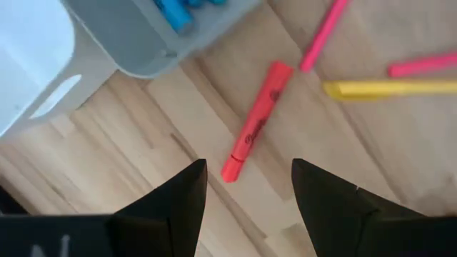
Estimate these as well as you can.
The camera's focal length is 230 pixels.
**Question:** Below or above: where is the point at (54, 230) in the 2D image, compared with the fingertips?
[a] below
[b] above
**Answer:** [a] below

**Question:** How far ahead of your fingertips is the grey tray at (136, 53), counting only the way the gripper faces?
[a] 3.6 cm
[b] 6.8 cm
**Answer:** [b] 6.8 cm

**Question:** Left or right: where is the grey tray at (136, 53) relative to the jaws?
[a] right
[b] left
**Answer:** [b] left

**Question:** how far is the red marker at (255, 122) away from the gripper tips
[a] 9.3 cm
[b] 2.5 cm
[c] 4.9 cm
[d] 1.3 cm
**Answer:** [a] 9.3 cm

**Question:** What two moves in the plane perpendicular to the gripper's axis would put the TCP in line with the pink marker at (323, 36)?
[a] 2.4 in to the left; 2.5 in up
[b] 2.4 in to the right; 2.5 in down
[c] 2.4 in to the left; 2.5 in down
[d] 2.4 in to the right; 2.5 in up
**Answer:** [d] 2.4 in to the right; 2.5 in up

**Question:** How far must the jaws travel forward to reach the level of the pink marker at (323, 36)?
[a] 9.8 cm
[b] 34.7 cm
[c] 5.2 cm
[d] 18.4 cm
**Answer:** [a] 9.8 cm

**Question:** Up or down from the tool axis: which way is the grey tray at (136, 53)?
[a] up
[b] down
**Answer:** [a] up

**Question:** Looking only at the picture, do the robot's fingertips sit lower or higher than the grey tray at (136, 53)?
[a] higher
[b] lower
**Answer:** [b] lower

